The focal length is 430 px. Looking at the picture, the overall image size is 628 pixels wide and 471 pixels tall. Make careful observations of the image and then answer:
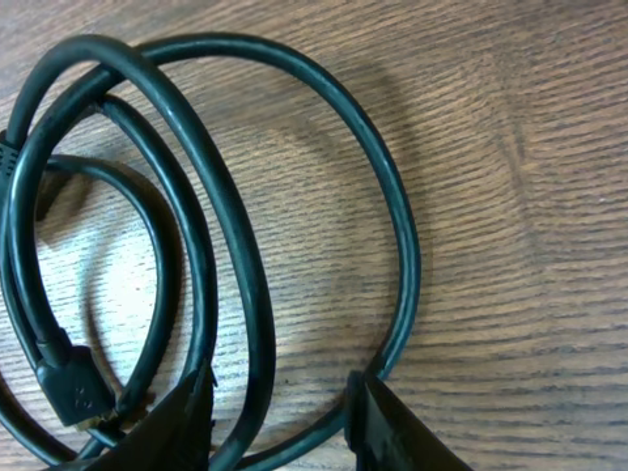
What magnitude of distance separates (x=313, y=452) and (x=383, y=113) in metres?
0.097

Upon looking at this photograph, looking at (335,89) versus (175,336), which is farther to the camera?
(175,336)

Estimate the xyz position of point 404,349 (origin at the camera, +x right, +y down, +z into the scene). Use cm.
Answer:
(2.4, 3.0, 11.4)

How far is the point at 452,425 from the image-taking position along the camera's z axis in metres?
0.109

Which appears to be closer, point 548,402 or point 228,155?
point 548,402

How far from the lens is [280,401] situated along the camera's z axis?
122 mm

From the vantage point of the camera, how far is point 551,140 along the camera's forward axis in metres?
0.108

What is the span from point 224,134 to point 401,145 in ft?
0.181

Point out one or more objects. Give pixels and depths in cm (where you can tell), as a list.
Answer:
- cables (403,224)
- small plug (73,383): 11.6 cm

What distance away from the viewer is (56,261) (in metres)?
0.149

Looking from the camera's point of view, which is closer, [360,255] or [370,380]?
[370,380]

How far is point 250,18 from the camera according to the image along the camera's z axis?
0.134 metres

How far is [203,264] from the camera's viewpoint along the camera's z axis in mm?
100

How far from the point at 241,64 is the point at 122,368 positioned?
107 mm

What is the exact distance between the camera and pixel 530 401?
105 millimetres

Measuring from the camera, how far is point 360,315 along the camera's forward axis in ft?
0.385

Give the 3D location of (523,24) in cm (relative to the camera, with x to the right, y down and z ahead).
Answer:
(5.4, -5.4, 11.2)
